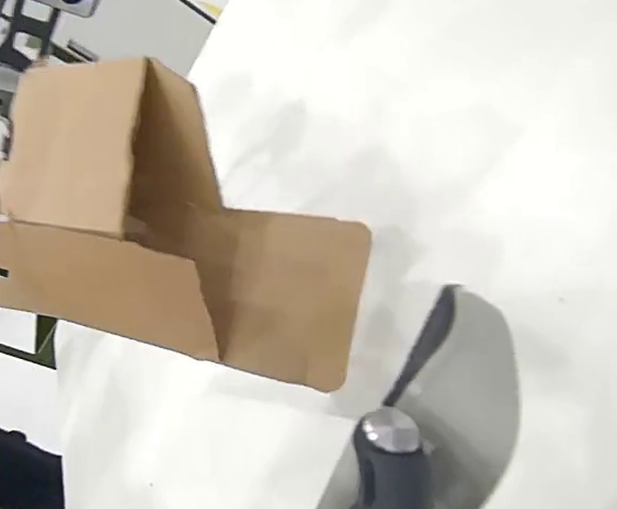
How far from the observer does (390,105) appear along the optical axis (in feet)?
1.15

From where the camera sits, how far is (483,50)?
12.23 inches

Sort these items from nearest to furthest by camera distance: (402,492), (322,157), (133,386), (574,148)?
(402,492), (574,148), (322,157), (133,386)

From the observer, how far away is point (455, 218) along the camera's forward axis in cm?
28.4

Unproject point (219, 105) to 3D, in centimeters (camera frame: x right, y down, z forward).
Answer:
(-9.1, -15.9, 54.3)

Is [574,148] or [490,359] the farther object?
[574,148]

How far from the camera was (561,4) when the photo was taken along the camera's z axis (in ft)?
0.93

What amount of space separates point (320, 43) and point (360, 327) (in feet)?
0.83

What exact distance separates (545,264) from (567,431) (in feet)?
0.23

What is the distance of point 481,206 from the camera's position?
276mm

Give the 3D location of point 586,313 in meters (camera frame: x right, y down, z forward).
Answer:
(0.105, 0.022, 0.222)

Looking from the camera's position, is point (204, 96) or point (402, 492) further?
point (204, 96)

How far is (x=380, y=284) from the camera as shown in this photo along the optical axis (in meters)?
0.30

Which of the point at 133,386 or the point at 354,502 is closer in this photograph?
the point at 354,502

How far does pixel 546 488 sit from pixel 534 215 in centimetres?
11.4

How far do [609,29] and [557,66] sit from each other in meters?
0.02

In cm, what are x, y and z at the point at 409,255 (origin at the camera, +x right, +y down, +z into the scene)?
(5.2, -0.1, 29.8)

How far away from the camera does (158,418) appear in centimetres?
43.2

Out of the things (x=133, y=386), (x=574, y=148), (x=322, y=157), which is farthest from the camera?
(x=133, y=386)

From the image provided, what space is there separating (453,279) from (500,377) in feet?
0.61

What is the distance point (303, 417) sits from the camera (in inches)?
12.24

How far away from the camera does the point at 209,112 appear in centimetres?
55.3

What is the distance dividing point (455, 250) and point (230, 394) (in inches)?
7.33
